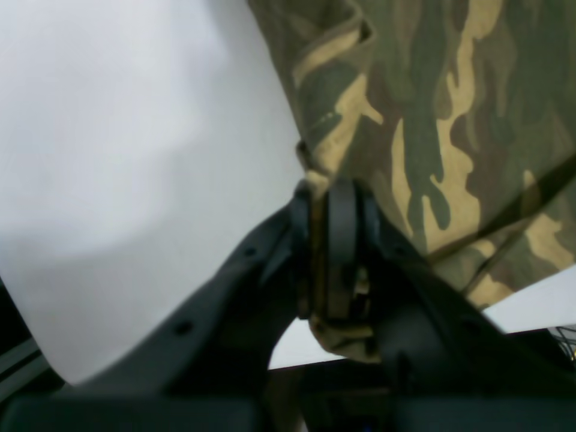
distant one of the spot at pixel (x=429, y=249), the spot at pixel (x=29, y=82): the spot at pixel (x=29, y=82)
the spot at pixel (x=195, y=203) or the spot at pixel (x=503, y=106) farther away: the spot at pixel (x=195, y=203)
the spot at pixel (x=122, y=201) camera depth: 28.8 centimetres
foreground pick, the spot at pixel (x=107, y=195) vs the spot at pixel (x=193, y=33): the spot at pixel (x=193, y=33)
